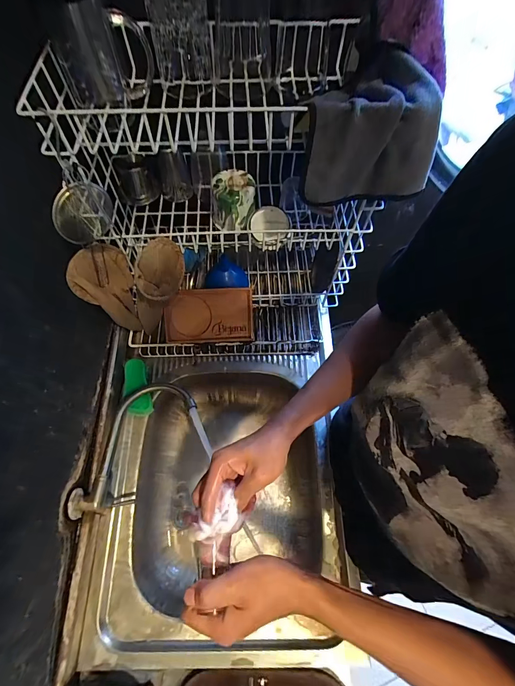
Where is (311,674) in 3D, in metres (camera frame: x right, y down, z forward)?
(0.090, 0.553, 0.512)

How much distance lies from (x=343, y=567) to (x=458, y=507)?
0.43m

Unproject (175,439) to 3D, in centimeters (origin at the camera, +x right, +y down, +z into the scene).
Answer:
(-20.7, 24.5, 78.0)

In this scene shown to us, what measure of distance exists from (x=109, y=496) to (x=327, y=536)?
434 mm

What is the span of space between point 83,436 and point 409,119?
690 millimetres

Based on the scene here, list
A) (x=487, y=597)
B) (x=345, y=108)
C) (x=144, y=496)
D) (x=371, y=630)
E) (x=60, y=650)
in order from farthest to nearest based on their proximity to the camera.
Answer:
(x=144, y=496) > (x=60, y=650) > (x=345, y=108) > (x=371, y=630) > (x=487, y=597)

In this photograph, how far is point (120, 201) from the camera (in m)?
0.64

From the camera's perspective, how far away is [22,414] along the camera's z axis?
412mm

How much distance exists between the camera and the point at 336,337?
3.530 ft

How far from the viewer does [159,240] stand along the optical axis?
1.765 ft

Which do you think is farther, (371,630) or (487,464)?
(371,630)

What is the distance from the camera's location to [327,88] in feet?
1.62

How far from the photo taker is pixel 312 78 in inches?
19.68

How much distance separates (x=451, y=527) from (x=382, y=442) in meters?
0.10

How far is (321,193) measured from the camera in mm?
454

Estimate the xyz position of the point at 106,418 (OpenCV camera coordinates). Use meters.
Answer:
(-0.298, 0.151, 0.612)

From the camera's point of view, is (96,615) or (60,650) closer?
(60,650)

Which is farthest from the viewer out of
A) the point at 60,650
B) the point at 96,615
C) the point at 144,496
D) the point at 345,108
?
the point at 144,496

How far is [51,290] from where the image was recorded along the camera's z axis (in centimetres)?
61.1

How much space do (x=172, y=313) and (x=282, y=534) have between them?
562 mm

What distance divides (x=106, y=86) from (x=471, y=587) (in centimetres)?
70.1

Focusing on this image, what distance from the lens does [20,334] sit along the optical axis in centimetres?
41.3

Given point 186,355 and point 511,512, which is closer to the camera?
point 511,512
